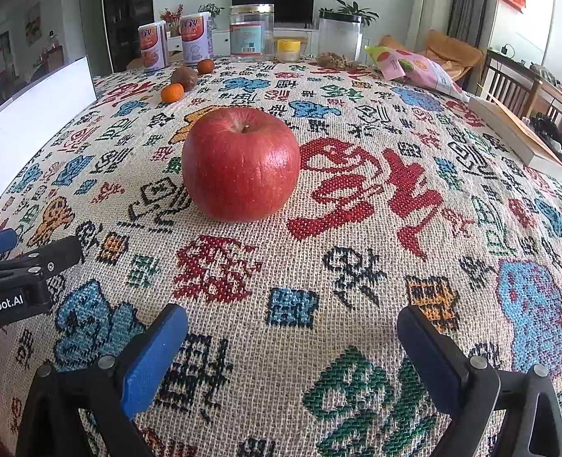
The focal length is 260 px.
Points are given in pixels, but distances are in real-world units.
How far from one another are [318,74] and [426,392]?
1.436ft

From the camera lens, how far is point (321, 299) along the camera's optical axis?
4.63 inches

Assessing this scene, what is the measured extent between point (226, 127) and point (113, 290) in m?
0.105

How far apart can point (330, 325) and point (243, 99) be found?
27.0 centimetres

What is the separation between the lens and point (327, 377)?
3.67 inches

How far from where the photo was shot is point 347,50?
0.377m

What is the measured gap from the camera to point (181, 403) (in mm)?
83

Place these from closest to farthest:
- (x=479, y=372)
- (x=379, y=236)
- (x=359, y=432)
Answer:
(x=479, y=372) → (x=359, y=432) → (x=379, y=236)

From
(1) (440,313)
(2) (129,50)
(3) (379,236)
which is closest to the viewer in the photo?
(1) (440,313)

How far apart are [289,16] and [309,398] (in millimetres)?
2964

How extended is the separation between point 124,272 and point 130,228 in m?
0.034

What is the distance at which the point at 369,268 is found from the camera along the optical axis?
0.424 feet

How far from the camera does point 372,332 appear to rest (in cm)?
10.6

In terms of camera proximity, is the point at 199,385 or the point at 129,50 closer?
the point at 199,385

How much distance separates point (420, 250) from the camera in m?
0.136

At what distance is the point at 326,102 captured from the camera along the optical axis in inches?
10.76

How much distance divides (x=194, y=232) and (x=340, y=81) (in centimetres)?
34.0

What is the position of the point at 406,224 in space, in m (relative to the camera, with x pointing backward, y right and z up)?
(-0.150, 0.079, 0.003)

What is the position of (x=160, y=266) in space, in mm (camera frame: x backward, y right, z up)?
(-128, -65, -20)

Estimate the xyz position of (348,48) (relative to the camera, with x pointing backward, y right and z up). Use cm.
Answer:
(-37.5, 11.8, 32.9)

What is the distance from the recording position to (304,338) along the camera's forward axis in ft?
0.345

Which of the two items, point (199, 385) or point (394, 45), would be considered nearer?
point (199, 385)

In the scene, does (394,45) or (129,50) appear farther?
(129,50)
